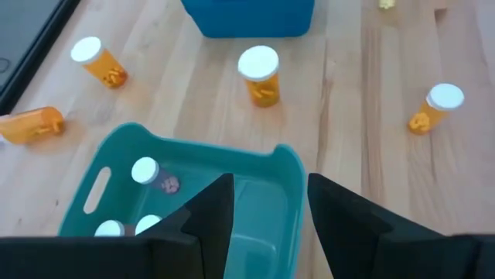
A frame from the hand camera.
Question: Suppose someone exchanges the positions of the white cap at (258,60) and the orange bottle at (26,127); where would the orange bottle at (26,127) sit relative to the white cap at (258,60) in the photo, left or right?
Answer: Right

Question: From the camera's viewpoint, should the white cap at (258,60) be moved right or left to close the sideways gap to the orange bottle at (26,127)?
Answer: Left

